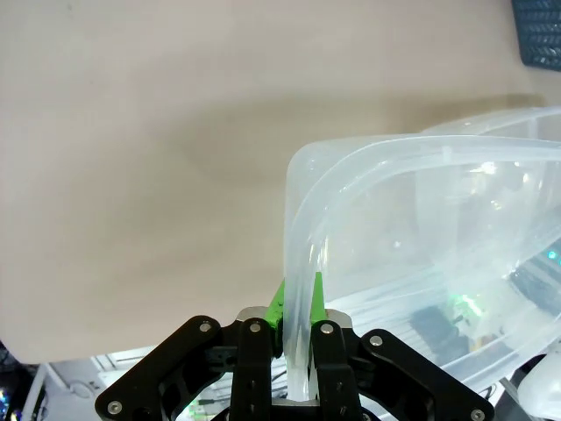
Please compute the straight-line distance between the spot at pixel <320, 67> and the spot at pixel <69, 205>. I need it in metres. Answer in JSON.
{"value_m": 0.311}
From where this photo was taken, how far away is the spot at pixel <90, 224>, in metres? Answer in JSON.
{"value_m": 0.314}
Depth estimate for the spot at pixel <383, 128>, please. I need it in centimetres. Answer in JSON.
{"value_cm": 34.7}
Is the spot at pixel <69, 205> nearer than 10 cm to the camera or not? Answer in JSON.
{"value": false}
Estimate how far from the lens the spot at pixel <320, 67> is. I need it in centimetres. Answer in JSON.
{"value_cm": 30.7}
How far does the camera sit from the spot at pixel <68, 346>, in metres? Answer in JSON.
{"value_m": 0.367}
